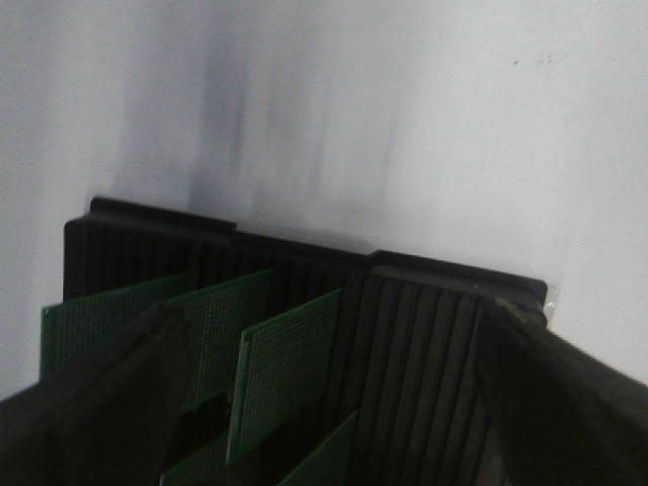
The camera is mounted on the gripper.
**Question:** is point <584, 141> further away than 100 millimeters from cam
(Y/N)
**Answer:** Y

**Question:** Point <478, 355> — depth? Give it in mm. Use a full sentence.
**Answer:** Seen from the camera, point <478, 355> lies at a depth of 110 millimeters.

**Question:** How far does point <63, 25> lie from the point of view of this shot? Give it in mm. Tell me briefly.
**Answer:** The camera is separated from point <63, 25> by 309 millimeters.

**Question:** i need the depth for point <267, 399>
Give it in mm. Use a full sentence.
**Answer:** From the look of it, point <267, 399> is 222 millimeters from the camera.

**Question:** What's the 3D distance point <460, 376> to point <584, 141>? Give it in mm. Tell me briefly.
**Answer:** As the crow flies, point <460, 376> to point <584, 141> is 139 millimeters.

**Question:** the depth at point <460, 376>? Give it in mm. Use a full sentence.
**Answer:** The distance from the camera to point <460, 376> comes out to 255 millimeters.

